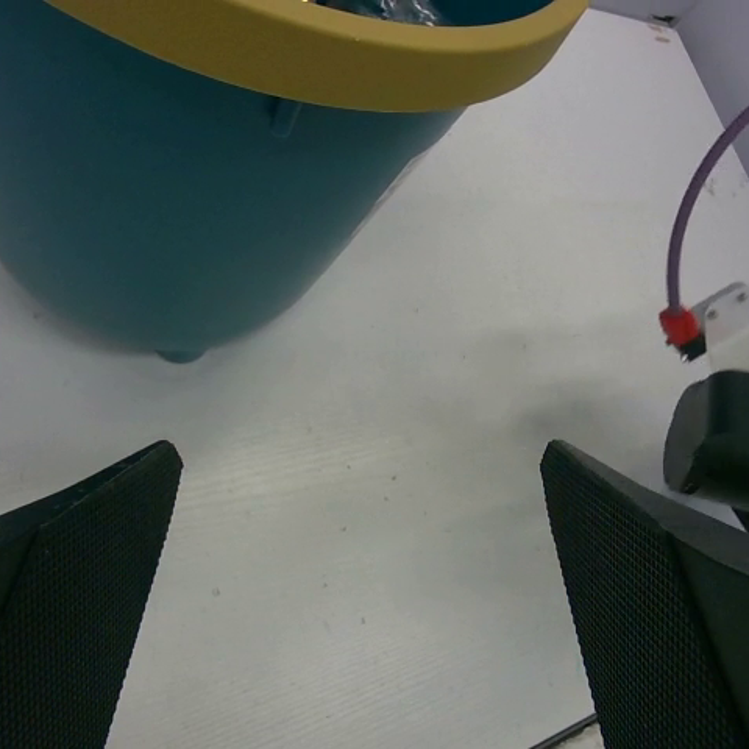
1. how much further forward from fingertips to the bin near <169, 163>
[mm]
89 mm
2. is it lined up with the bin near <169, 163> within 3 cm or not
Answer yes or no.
no
